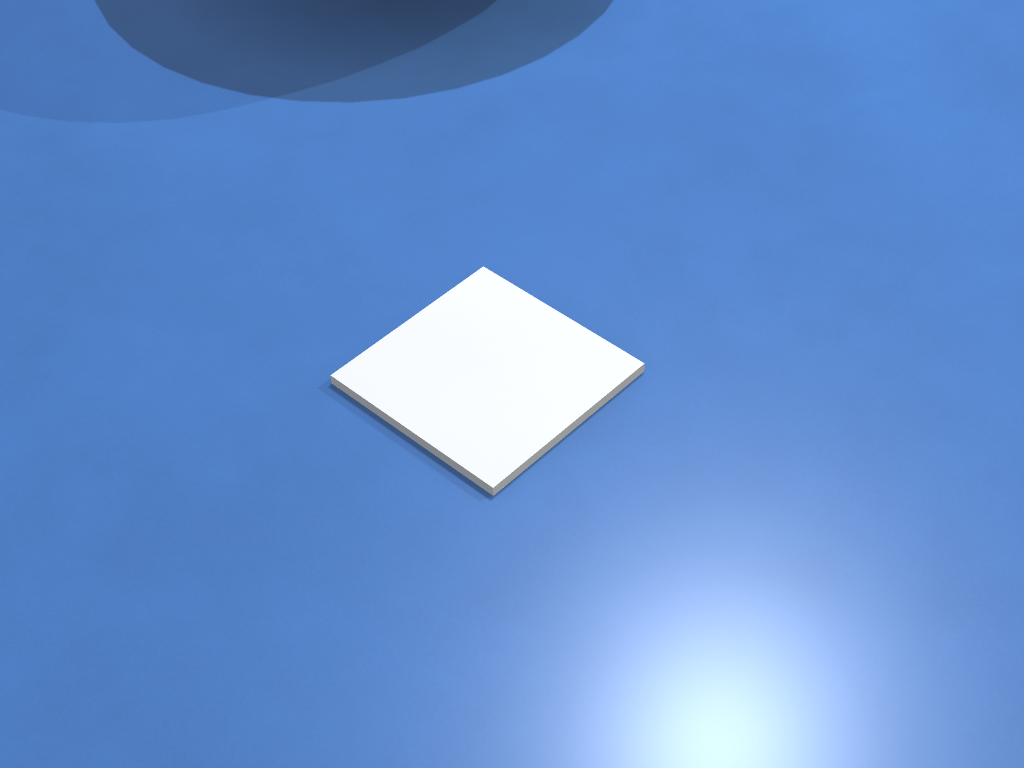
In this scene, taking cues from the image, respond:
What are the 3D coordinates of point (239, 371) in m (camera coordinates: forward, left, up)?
(0.434, 0.075, 0.003)

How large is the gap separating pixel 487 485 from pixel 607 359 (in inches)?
2.17

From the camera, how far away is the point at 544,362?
0.43m

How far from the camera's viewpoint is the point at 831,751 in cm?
34.8

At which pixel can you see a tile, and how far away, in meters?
[488,378], 0.427 meters

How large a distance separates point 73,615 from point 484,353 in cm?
12.9

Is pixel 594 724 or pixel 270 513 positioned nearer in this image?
pixel 594 724

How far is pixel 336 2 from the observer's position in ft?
1.86

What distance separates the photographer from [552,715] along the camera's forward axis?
355mm

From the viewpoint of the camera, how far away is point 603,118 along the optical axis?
1.690 ft

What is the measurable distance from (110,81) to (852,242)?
25.3cm

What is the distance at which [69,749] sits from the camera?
350 mm

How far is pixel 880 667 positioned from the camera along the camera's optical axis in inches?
14.29

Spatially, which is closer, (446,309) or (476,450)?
(476,450)

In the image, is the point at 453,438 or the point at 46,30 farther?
the point at 46,30

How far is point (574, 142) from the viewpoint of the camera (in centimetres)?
50.6

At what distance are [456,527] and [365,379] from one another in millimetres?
56

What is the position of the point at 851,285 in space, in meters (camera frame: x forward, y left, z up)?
(0.456, -0.098, 0.028)
